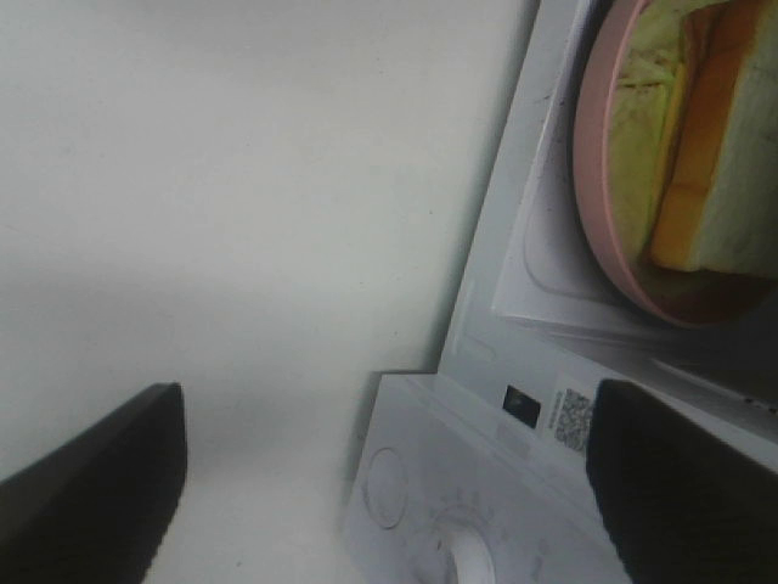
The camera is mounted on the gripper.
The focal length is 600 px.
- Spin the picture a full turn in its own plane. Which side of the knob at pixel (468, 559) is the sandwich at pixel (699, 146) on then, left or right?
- Right
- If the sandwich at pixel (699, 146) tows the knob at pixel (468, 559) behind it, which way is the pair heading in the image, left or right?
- Right
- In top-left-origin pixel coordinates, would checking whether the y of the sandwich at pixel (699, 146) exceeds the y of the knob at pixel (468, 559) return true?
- No
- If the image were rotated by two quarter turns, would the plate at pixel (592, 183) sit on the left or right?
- Left
